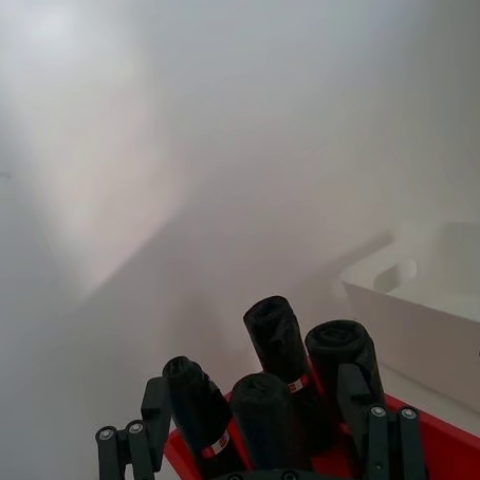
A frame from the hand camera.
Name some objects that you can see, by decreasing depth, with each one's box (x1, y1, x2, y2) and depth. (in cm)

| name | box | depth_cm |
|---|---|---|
| black plastic bag roll | [243, 296, 335, 455] | 35.9 |
| black plastic bag roll | [163, 356, 244, 480] | 32.5 |
| black plastic bag roll | [230, 372, 312, 469] | 25.1 |

